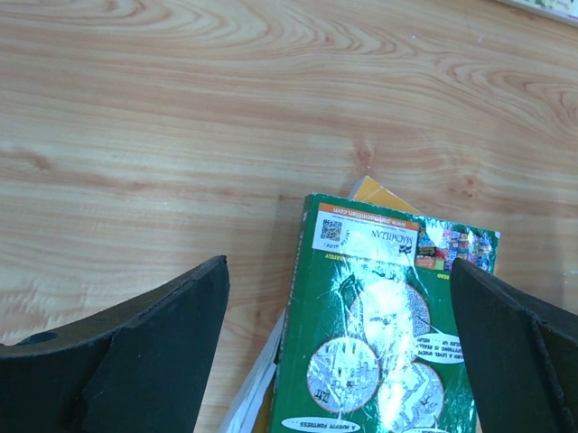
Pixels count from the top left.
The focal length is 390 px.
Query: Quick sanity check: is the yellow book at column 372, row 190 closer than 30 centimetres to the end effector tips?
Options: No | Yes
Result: Yes
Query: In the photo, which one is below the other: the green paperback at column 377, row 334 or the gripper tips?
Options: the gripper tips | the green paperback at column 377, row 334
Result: the green paperback at column 377, row 334
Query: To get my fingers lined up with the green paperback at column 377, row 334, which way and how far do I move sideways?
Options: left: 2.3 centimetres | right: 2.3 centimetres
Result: right: 2.3 centimetres
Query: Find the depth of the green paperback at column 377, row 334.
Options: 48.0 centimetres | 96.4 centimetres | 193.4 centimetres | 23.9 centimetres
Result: 23.9 centimetres
